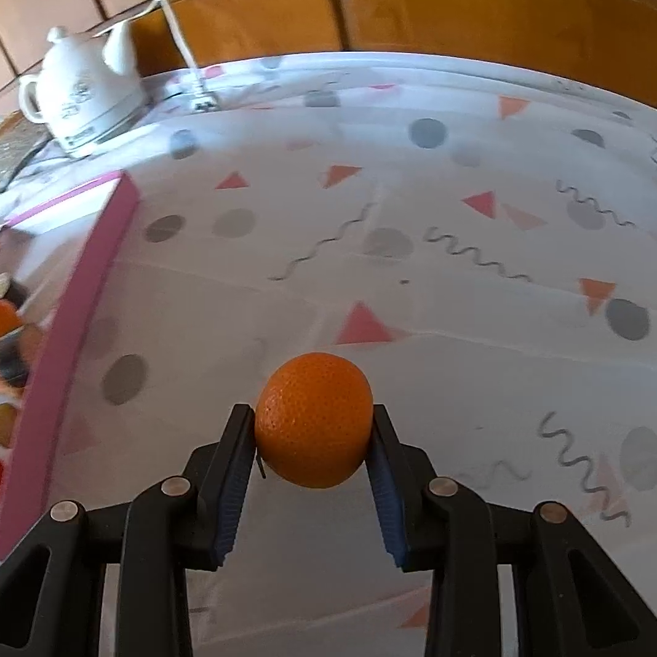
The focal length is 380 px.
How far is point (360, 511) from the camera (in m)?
0.133
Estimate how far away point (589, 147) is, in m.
0.213
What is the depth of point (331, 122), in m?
0.289
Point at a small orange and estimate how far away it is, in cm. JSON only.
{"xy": [314, 410], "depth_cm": 9.8}
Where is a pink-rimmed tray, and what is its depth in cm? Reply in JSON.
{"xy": [61, 246], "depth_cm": 28.4}
